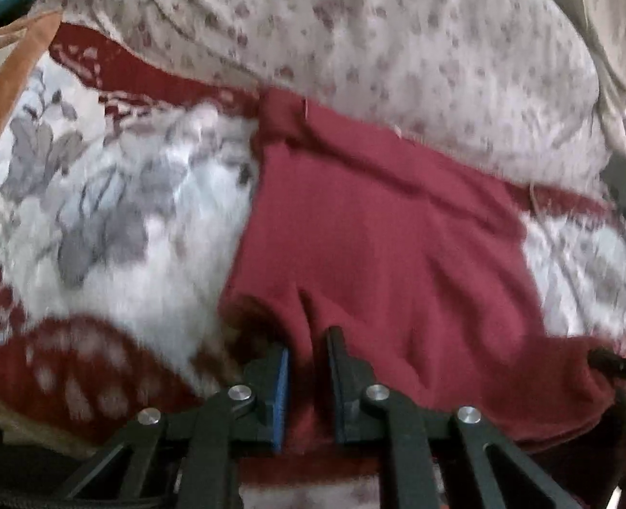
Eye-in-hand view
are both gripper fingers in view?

Yes, both fingers are visible at the bottom of the frame.

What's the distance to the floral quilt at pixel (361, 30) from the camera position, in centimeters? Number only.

40.2

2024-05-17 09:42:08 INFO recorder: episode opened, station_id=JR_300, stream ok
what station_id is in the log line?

JR_300

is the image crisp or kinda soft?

It's soft and a bit blurry, with smeared fine detail.

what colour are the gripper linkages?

Black or dark grey

